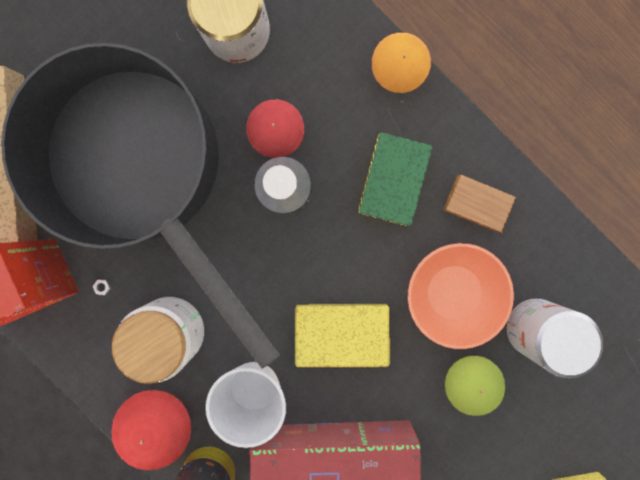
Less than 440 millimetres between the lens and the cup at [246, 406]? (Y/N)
N.
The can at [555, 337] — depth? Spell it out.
Seven hundred twenty-two millimetres.
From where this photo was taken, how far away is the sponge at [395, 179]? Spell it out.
Eight hundred eleven millimetres.
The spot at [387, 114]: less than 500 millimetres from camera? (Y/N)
N.
